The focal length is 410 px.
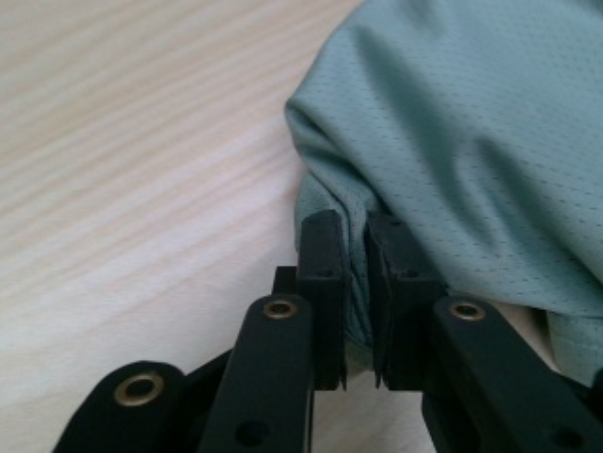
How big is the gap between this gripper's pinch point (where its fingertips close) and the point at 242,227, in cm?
3.6

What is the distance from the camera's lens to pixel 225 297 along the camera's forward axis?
4.53 inches

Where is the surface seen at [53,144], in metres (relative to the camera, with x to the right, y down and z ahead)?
(-0.083, -0.028, 0.139)

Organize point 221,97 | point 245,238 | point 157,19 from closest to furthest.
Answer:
point 245,238, point 221,97, point 157,19

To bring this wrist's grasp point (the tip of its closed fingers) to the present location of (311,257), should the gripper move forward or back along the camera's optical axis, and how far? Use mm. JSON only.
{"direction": "back", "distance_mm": 28}

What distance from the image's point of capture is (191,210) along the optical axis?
0.129m

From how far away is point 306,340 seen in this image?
0.212 feet

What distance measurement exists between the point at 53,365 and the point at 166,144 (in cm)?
7.5

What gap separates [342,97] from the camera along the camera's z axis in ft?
0.336

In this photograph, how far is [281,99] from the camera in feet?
0.504

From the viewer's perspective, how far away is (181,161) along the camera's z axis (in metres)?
0.138

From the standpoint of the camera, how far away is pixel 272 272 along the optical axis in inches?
4.69

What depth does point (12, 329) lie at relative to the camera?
0.109m

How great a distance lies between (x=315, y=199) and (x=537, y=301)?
0.058 metres

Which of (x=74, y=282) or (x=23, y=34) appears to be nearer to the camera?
(x=74, y=282)

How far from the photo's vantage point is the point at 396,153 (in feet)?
0.319

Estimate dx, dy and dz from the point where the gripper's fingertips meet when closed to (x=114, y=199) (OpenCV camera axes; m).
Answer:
(-0.073, -0.015, 0.018)

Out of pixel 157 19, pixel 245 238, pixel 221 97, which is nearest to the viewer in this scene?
pixel 245 238

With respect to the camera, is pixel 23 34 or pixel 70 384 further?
pixel 23 34

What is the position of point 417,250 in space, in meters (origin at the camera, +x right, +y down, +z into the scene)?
(0.024, 0.005, 0.085)

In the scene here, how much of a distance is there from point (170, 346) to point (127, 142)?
73 mm

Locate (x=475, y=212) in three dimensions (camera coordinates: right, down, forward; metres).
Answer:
(0.040, -0.003, 0.091)

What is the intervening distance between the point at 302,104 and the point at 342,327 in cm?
5.7

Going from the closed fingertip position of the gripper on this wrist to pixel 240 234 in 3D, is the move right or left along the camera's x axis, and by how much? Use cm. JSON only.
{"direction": "left", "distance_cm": 3.3}

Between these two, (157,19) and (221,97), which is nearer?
(221,97)

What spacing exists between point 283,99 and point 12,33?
113 millimetres

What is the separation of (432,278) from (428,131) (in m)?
0.038
